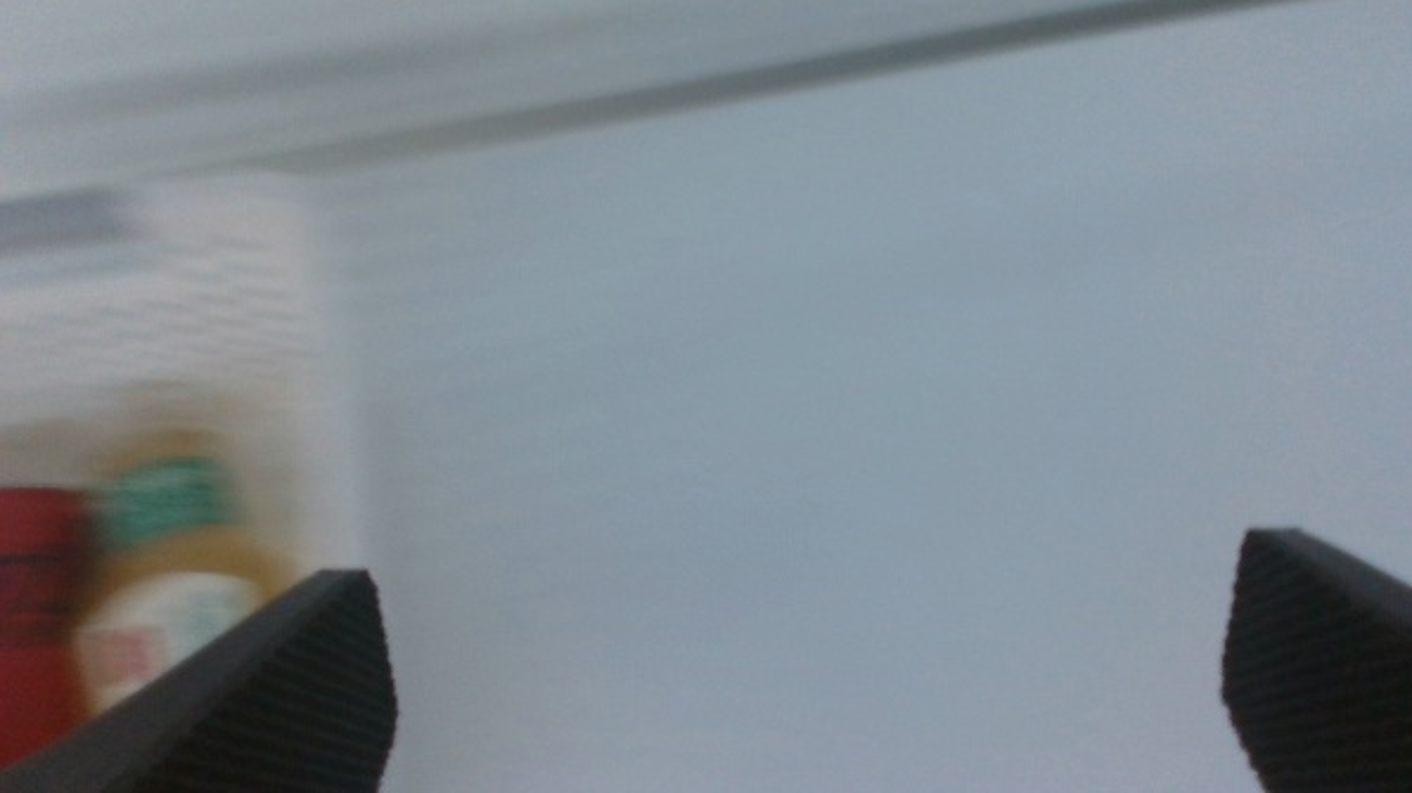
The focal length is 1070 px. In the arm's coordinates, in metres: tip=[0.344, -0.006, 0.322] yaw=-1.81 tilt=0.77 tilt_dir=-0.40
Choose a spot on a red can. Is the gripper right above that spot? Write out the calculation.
Red can: at (36, 637)
Spot straight below the gripper: (667, 749)
Gap right in the image ~ -0.210 m
Gap up in the image ~ 0.039 m
Image right, in the arm's axes = (cos(yaw), sin(yaw)) = (cos(-1.81), sin(-1.81)) = (-0.237, -0.972)
Image up, in the arm's axes = (-sin(yaw), cos(yaw)) = (0.972, -0.237)
Move = gap right * image right + gap up * image up = -0.210 * (-0.237, -0.972) + 0.039 * (0.972, -0.237) = (0.088, 0.195) m
New position = tip + move = (0.344, -0.006) + (0.088, 0.195) = (0.432, 0.189) m
Length of the move = sqrt(0.088**2 + 0.195**2) = 0.214 m
Lined up (within 0.02 m)? 0.214 >= 0.02, so no
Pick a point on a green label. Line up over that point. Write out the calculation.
Green label: at (164, 500)
Spot straight below the gripper: (667, 749)
Gap right in the image ~ -0.185 m
Gap up in the image ~ 0.092 m
Image right, in the arm's axes = (cos(yaw), sin(yaw)) = (cos(-1.81), sin(-1.81)) = (-0.237, -0.972)
Image up, in the arm's axes = (-sin(yaw), cos(yaw)) = (0.972, -0.237)
Move = gap right * image right + gap up * image up = -0.185 * (-0.237, -0.972) + 0.092 * (0.972, -0.237) = (0.133, 0.158) m
New position = tip + move = (0.344, -0.006) + (0.133, 0.158) = (0.477, 0.152) m
Length of the move = sqrt(0.133**2 + 0.158**2) = 0.207 m
Lined up before the move (within 0.02 m)? 0.207 >= 0.02, so no
